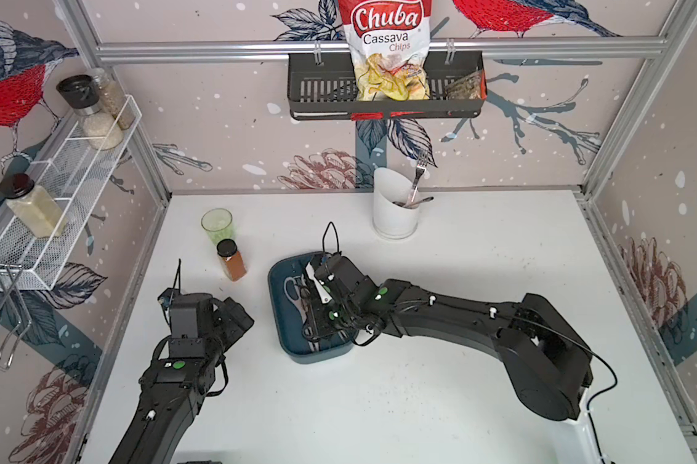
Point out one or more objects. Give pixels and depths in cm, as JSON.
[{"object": "pink kitchen scissors", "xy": [294, 287], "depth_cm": 101.7}, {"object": "green glass cup", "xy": [219, 223], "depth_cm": 111.6}, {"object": "yellow spice jar brown lid", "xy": [35, 207], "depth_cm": 67.4}, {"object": "white utensil holder cup", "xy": [391, 215], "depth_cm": 101.0}, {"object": "black lid spice jar", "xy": [82, 91], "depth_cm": 78.7}, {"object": "orange spice bottle", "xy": [232, 260], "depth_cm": 100.3}]
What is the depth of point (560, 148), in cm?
119.7
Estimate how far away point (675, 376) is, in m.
0.95
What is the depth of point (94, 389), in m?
0.94
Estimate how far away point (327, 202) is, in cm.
123.8
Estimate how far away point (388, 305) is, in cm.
66.7
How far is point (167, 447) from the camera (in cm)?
51.5
